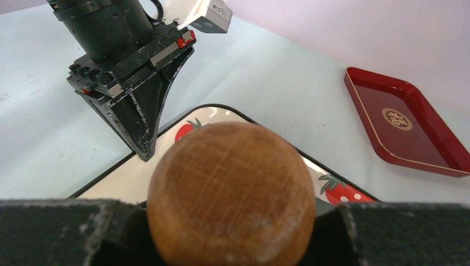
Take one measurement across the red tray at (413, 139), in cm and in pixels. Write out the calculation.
True span ≈ 24.5 cm
Opposite edges: (354, 67), (439, 173)
Span in pixels = √((439 − 354)² + (173 − 67)²) = 136 px
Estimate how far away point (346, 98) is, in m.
0.436
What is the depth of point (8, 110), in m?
0.260
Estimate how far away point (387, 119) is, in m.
0.416
